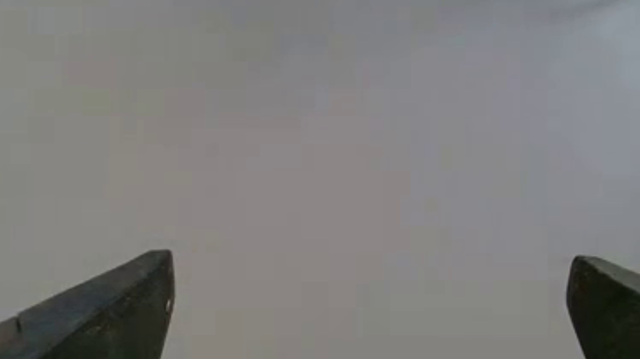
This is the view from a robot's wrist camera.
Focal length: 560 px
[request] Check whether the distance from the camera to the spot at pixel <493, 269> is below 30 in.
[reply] yes
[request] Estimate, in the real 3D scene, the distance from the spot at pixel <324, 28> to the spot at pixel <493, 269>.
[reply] 7.7 in
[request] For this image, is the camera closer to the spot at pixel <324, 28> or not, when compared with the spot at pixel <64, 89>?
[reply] no
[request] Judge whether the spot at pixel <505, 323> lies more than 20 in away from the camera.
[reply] no
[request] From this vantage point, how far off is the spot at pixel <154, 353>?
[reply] 3.8 in
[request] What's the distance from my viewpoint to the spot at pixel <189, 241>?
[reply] 11.3 in
